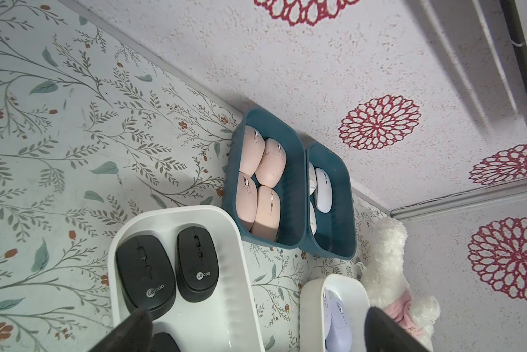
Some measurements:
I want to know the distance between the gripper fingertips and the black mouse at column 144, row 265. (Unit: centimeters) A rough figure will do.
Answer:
23
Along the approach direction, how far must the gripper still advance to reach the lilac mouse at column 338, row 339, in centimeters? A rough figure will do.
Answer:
20
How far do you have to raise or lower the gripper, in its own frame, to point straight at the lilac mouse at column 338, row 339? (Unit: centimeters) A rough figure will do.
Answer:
down by 35
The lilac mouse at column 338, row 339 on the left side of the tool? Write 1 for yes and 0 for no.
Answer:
0
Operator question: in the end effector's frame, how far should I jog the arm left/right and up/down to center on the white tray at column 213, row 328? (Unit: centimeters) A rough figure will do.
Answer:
left by 7, down by 23
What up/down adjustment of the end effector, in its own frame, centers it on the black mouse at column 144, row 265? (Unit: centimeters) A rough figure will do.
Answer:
down by 11
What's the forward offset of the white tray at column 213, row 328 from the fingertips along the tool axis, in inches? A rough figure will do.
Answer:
6
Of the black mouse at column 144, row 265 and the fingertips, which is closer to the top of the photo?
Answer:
the black mouse at column 144, row 265
